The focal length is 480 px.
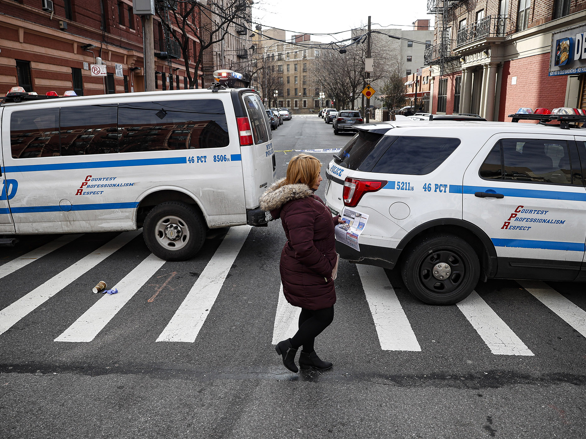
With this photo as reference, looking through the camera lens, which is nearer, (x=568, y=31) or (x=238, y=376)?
(x=238, y=376)

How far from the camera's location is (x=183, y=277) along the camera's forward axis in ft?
20.6

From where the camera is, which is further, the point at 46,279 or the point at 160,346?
the point at 46,279

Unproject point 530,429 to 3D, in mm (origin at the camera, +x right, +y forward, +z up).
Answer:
(1610, 3249, -1430)

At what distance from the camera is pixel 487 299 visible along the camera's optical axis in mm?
5562

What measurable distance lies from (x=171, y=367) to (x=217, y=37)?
58451 millimetres

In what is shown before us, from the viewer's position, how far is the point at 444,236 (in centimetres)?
513

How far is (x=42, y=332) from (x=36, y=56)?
17.8m

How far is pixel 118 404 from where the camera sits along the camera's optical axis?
352cm

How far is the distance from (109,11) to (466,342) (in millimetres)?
27178

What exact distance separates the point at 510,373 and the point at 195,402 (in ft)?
8.45

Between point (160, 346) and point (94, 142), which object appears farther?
point (94, 142)

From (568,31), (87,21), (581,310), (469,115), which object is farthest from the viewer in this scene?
(87,21)

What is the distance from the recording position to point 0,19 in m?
16.3

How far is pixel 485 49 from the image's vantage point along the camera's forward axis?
86.7ft

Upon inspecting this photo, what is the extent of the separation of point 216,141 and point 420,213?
117 inches

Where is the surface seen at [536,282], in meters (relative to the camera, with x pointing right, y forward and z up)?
(3.13, 6.18, -0.81)

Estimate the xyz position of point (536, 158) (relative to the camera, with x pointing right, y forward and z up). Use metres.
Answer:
(2.58, 5.08, 0.65)

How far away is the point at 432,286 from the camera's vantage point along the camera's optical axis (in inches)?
208

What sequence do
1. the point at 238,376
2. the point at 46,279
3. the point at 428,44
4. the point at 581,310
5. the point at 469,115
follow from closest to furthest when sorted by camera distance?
the point at 238,376
the point at 581,310
the point at 46,279
the point at 469,115
the point at 428,44

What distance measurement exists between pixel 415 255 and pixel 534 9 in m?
21.1

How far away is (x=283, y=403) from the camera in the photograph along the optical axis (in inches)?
139

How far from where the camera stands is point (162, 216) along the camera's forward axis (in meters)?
6.69
